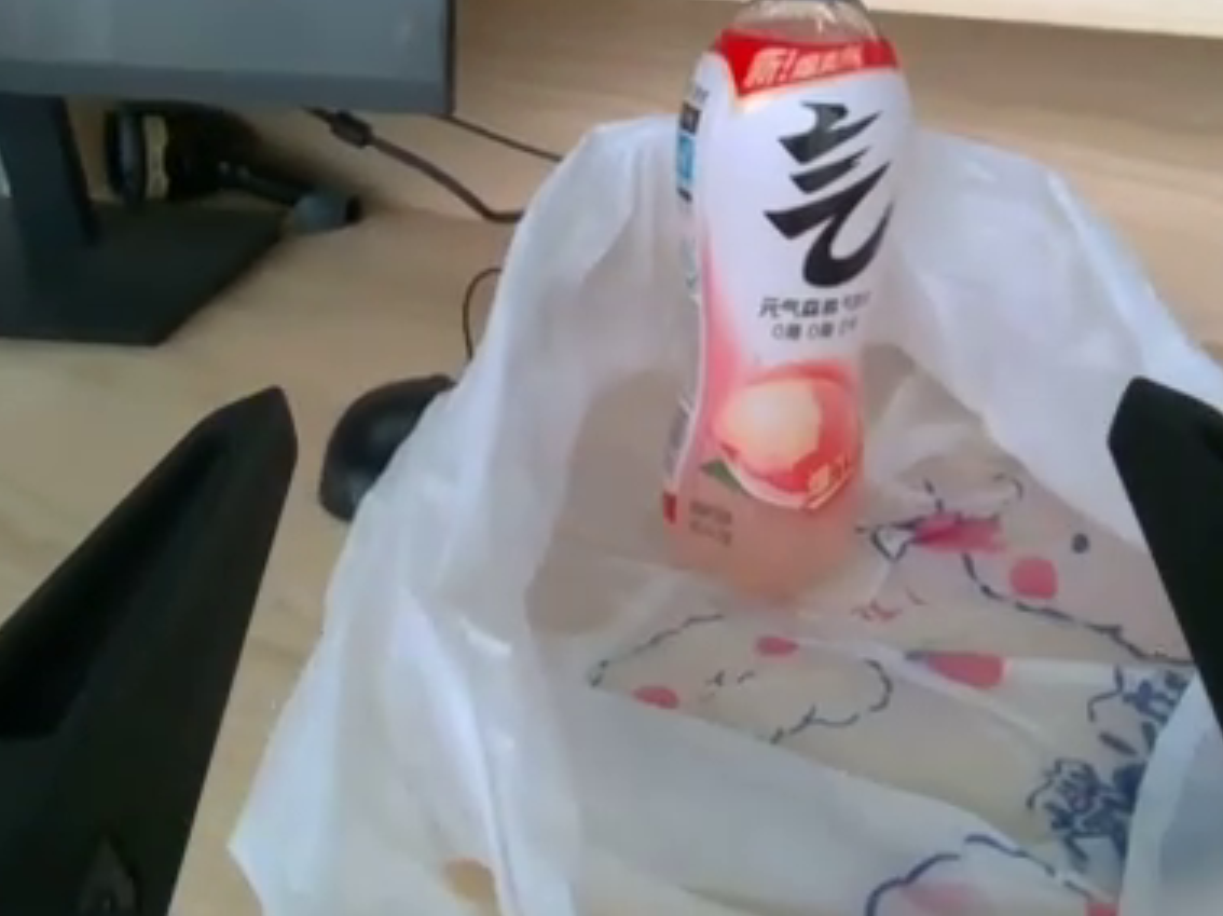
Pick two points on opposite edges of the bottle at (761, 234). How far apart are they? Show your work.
Actual size ≈ 6.0 cm
Edge pixels: (682, 224), (891, 252)
Apparent size = √((891 − 682)² + (252 − 224)²) = 211 px
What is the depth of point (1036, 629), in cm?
34.3
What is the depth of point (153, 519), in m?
0.095
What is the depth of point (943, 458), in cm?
41.5
